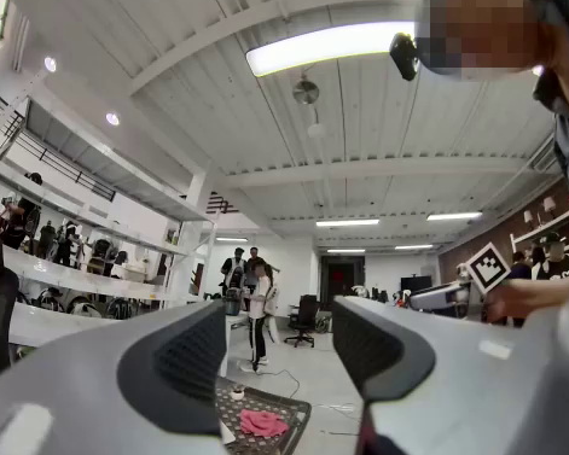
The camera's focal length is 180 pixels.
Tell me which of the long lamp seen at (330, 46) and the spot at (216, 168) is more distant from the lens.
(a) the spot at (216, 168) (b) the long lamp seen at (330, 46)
(a)

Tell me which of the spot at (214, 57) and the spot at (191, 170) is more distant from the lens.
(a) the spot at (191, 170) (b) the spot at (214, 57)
(a)

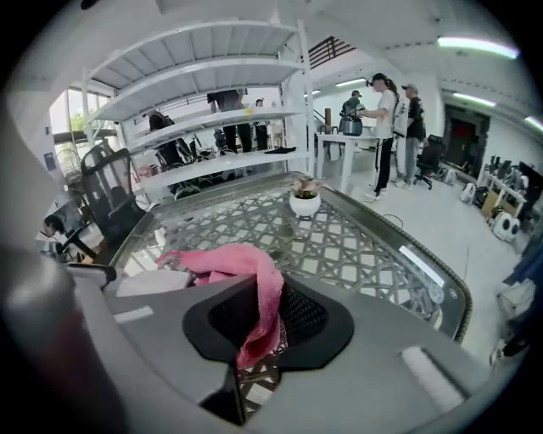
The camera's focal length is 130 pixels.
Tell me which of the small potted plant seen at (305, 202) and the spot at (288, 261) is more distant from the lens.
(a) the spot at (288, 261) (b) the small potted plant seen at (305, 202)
(b)

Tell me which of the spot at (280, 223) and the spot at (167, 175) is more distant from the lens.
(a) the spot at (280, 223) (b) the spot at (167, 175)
(b)

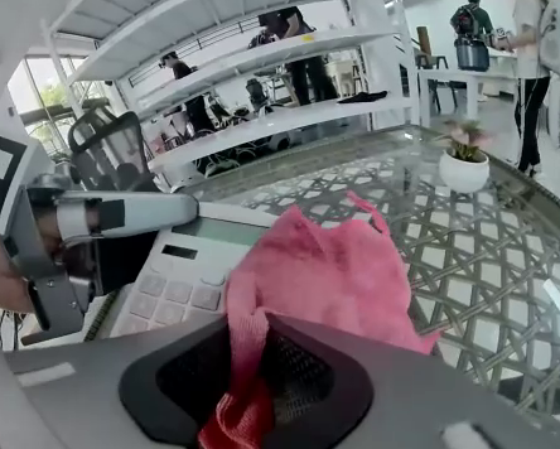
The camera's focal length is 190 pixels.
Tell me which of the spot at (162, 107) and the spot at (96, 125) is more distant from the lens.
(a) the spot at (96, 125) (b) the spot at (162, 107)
(b)

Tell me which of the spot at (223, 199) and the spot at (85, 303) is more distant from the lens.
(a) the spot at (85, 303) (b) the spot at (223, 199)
(b)

